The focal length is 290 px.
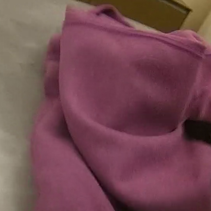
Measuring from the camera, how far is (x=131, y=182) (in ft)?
0.557

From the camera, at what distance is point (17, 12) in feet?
1.286

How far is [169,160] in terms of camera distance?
0.182 m

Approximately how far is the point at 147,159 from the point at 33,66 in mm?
171

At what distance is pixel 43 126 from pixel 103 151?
0.046 m

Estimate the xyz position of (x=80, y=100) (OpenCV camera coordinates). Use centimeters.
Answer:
(-1.7, -0.3, 19.3)

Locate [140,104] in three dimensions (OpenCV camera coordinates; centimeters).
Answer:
(2.4, -0.1, 19.0)

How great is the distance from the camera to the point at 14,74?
26.8cm

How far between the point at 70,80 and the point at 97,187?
0.249ft

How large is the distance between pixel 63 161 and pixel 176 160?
0.073 meters

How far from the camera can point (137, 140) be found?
18.1cm

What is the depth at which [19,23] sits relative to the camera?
1.197 ft

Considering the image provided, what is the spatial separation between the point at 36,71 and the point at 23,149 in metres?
0.111

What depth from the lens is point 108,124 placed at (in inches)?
7.46

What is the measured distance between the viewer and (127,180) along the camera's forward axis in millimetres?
171

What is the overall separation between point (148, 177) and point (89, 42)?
10.1 cm

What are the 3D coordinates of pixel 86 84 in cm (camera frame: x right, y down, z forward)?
(-1.3, -1.5, 19.7)

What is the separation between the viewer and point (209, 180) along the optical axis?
0.540ft
